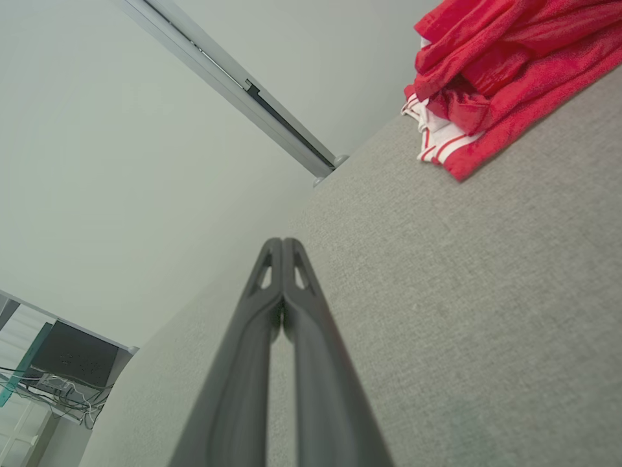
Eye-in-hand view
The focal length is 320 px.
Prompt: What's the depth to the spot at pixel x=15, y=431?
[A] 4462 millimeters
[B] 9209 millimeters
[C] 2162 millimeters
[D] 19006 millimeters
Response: [C] 2162 millimeters

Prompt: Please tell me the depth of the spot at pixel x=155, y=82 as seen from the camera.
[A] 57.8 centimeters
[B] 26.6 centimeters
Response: [A] 57.8 centimeters

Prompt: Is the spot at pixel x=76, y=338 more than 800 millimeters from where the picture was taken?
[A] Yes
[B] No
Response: [A] Yes

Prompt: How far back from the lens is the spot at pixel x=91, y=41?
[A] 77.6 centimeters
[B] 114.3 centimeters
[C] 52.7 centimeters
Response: [C] 52.7 centimeters

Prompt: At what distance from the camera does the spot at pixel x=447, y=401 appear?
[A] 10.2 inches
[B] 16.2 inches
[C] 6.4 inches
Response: [C] 6.4 inches

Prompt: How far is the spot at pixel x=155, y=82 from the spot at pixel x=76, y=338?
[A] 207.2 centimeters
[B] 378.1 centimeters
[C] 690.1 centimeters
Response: [A] 207.2 centimeters

